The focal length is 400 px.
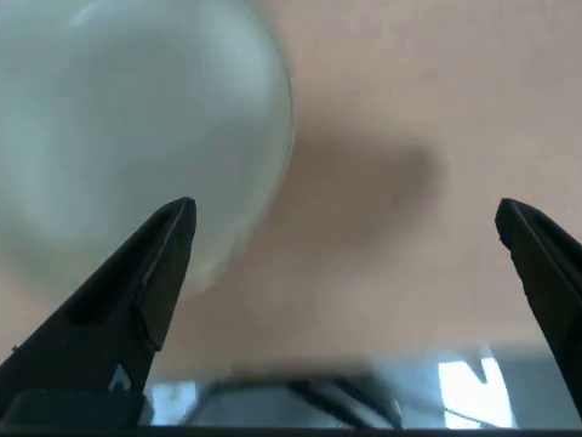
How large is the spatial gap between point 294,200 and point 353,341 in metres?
0.07

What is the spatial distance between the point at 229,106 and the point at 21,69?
10.8cm

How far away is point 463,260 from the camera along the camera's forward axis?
0.17 meters

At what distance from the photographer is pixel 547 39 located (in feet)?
0.57

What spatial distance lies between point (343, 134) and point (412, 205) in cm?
4.7

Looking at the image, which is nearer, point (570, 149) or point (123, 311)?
point (123, 311)

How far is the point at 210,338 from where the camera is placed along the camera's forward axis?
19.6 cm

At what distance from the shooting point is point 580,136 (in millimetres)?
168

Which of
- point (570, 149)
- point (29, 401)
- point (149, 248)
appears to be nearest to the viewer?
point (29, 401)

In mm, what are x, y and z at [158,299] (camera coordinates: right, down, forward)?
(-31, 19, 95)

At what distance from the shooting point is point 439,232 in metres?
0.18

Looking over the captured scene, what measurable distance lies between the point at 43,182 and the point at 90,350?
0.17 metres

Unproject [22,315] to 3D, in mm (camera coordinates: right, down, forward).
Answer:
(-140, 51, 217)

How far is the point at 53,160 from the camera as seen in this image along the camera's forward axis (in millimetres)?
210

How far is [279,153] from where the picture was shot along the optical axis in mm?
192

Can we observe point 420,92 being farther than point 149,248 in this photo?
Yes

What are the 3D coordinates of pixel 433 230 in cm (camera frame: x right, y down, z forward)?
(6.6, 0.5, 17.8)

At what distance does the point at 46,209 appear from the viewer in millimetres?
210

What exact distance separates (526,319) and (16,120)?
0.869 ft

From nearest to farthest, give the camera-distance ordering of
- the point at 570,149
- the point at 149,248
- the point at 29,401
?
the point at 29,401 → the point at 149,248 → the point at 570,149

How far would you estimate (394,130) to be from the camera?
183 millimetres

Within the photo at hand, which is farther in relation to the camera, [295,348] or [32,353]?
[295,348]

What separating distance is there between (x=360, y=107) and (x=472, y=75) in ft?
0.18
